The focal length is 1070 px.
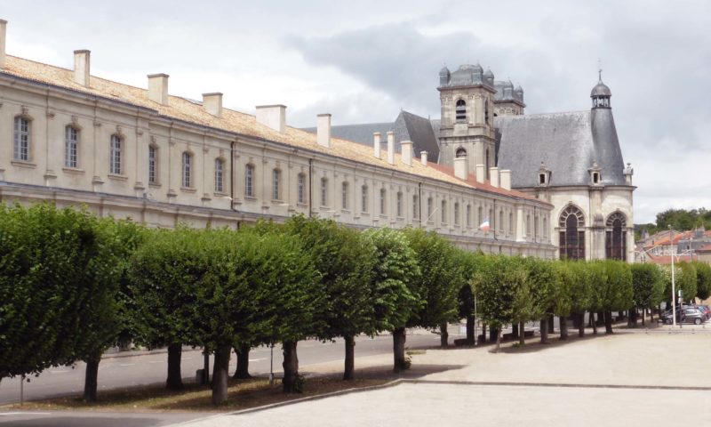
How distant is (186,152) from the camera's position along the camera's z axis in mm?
63906

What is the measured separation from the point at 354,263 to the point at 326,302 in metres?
1.83

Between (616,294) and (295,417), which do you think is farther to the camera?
(616,294)

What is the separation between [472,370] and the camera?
152ft

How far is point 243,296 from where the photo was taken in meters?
31.5

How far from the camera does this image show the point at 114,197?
54.3 m

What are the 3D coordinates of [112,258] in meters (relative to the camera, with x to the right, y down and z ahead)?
(-6.42, 1.19, 28.17)

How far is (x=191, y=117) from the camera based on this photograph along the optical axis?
65500mm

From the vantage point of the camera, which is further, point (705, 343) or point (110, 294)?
point (705, 343)

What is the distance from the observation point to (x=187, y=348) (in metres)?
59.1

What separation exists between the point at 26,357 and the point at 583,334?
5571 cm

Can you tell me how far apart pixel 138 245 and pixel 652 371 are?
2292 centimetres

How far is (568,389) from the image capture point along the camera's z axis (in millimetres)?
38938

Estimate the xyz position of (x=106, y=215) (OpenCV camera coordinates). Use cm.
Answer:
(-1248, 11, 5338)

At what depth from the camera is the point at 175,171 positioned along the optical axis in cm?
6262

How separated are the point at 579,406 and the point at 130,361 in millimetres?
25096

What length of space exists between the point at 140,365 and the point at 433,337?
32214mm

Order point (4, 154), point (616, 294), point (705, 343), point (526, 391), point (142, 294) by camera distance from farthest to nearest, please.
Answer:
point (616, 294), point (705, 343), point (4, 154), point (526, 391), point (142, 294)

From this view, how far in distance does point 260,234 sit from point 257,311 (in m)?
5.73

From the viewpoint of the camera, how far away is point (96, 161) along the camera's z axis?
5462 cm

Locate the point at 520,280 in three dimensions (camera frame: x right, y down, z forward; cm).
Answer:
(910, 370, 5884)

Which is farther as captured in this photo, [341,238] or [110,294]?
[341,238]

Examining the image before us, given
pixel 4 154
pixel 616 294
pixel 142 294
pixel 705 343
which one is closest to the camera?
pixel 142 294
